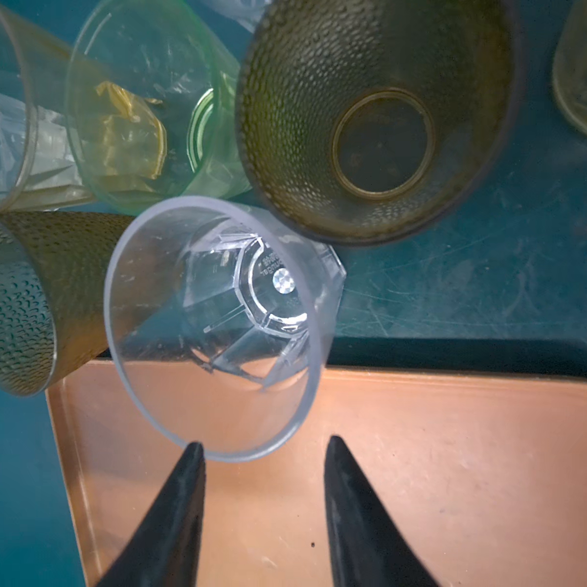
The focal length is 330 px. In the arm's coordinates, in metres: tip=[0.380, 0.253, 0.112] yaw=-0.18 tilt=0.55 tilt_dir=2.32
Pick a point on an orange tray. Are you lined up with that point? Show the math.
Orange tray: at (539, 482)
Going straight down, the gripper lands at: (268, 434)
Offset right in the image ≈ 0.095 m
Offset up in the image ≈ -0.047 m
Image right, in the arm's axes = (cos(yaw), sin(yaw)) = (cos(-0.18), sin(-0.18)) = (0.984, -0.179)
Image up, in the arm's axes = (-sin(yaw), cos(yaw)) = (0.179, 0.984)
Move = offset right · image right + offset up · image up = 0.095 · (0.984, -0.179) + (-0.047) · (0.179, 0.984) = (0.085, -0.063) m
Target = tip + move = (0.380, 0.253) + (0.085, -0.063) = (0.465, 0.190) m
Distance to move = √(0.085² + (-0.063)²) = 0.106 m
Lined up (within 0.02 m)? 0.106 ≥ 0.02, so no
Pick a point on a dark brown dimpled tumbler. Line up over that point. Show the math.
Dark brown dimpled tumbler: at (399, 121)
Going straight down, the gripper lands at: (268, 434)
Offset right in the image ≈ 0.028 m
Offset up in the image ≈ 0.104 m
Image right, in the arm's axes = (cos(yaw), sin(yaw)) = (cos(-0.18), sin(-0.18)) = (0.984, -0.179)
Image up, in the arm's axes = (-sin(yaw), cos(yaw)) = (0.179, 0.984)
Move = offset right · image right + offset up · image up = 0.028 · (0.984, -0.179) + 0.104 · (0.179, 0.984) = (0.046, 0.097) m
Target = tip + move = (0.380, 0.253) + (0.046, 0.097) = (0.426, 0.350) m
Distance to move = √(0.046² + 0.097²) = 0.107 m
Already lined up (within 0.02 m)? 0.107 ≥ 0.02, so no
